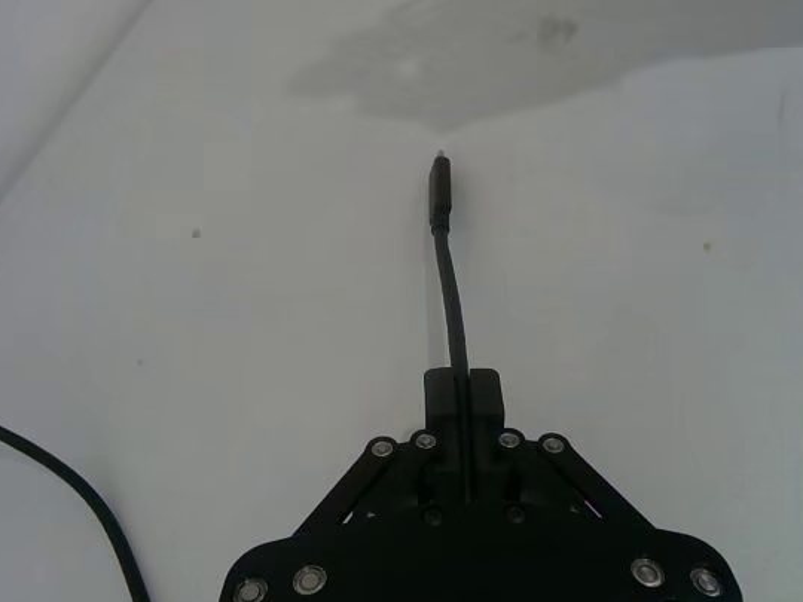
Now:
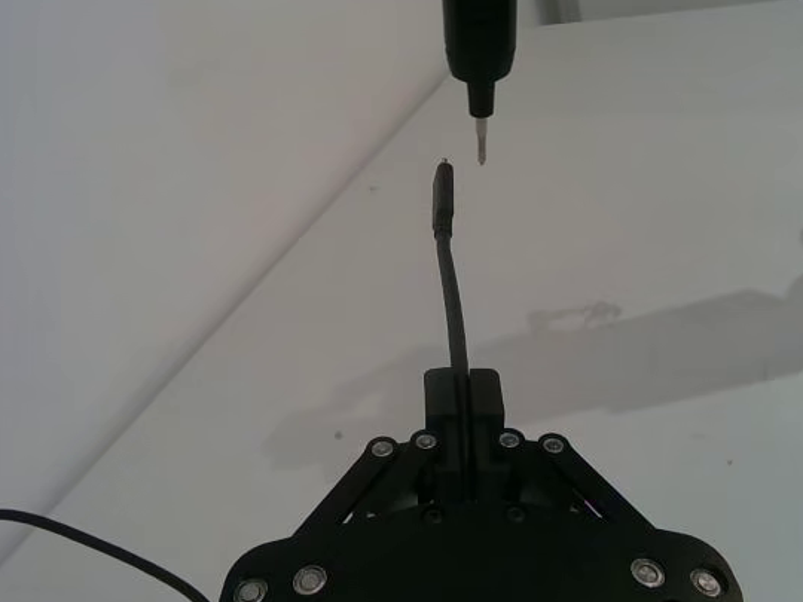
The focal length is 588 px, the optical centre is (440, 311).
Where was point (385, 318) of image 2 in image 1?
[256, 67]
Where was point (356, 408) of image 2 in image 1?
[203, 190]
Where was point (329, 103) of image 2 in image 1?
out of view
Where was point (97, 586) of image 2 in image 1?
out of view
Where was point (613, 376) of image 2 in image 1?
[553, 123]
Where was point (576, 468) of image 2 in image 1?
on the gripper
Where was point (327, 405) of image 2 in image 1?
[170, 189]
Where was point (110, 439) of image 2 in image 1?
out of view
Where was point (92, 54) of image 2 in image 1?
out of view
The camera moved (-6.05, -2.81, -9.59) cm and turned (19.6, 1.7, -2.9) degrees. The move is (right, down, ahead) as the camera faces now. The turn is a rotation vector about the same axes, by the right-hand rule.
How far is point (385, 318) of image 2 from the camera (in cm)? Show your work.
Same point in image 1: (256, 67)
Lens distortion: small
Corrected for the turn = (256, 67) rotated by (-19.6, -1.7, 2.9) degrees = (259, 271)
Parallax in x = 259 − 385 = -126 px
Pixels from centre = 259 − 440 = -181 px
Depth = (focal length × move right − pixels from centre × move ahead) ÷ parallax = (588 × (-6.05) − (-181) × (-9.59)) ÷ (-126) = (-3557.4 − 1735.79) ÷ (-126) = -5293.19 ÷ (-126) = 42.0 cm
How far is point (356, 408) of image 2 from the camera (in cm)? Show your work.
Same point in image 1: (203, 190)
Lens distortion: small
Corrected for the turn = (203, 190) rotated by (-19.6, -1.7, 2.9) degrees = (187, 381)
Parallax in x = 187 − 356 = -169 px
Pixels from centre = 187 − 440 = -253 px
Depth = (focal length × move right − pixels from centre × move ahead) ÷ parallax = (588 × (-6.05) − (-253) × (-9.59)) ÷ (-169) = (-3557.4 − 2426.27) ÷ (-169) = -5983.67 ÷ (-169) = 35.4 cm
